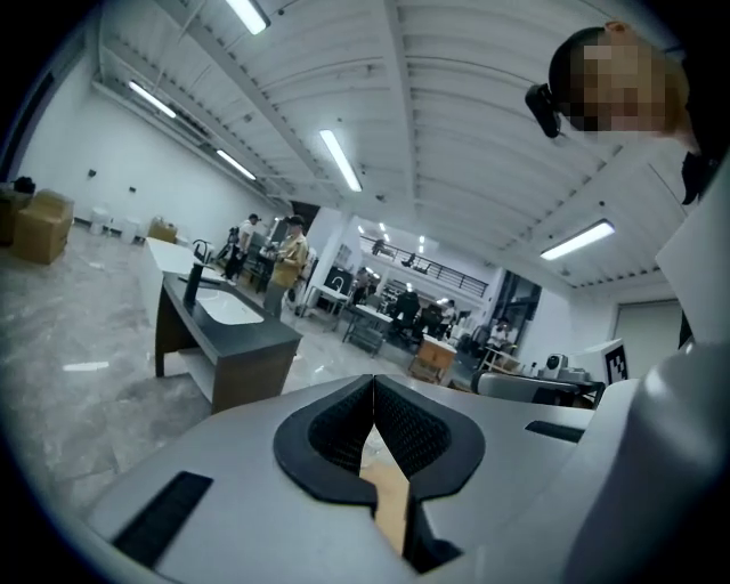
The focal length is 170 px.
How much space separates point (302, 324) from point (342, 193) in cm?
288.7

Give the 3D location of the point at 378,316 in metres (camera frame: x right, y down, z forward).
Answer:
(0.155, 0.473, 3.099)

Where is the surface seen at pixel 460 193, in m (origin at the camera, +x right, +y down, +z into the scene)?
(1.269, -1.365, 2.075)

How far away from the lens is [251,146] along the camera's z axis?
252.0cm

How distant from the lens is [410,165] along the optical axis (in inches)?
70.67

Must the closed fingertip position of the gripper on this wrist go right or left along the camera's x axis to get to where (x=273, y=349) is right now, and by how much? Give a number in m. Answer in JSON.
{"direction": "left", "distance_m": 0.420}

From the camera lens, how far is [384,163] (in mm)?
2143

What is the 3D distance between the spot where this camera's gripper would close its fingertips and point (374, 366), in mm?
2796

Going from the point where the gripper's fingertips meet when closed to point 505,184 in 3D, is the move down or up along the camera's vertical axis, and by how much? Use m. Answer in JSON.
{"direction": "up", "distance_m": 1.293}

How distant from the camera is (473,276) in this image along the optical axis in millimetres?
4802

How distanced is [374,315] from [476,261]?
3847mm

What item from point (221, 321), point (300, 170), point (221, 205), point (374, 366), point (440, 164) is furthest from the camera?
point (221, 205)

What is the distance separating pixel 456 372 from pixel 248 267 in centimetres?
564.4

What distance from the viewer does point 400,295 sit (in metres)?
3.640

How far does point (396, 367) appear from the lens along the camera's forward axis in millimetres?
2965

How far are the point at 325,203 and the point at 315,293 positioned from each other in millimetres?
2294

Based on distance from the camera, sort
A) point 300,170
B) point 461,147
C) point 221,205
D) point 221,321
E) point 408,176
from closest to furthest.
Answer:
1. point 221,321
2. point 461,147
3. point 408,176
4. point 300,170
5. point 221,205

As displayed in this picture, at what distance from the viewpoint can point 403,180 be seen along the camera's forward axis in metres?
2.364

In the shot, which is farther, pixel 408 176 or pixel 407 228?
pixel 407 228

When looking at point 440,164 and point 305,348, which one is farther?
point 305,348

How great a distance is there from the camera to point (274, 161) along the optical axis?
2.943m

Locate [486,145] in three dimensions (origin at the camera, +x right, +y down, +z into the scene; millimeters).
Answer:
(1151, -1433, 1203)

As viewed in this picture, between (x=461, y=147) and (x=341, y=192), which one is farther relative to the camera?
(x=341, y=192)

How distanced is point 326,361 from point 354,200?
130.36 inches

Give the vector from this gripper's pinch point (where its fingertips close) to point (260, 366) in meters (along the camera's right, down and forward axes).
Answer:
(-0.467, 0.269, 0.514)

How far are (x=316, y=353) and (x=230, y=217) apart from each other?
4459 mm

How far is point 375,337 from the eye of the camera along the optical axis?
3.230 meters
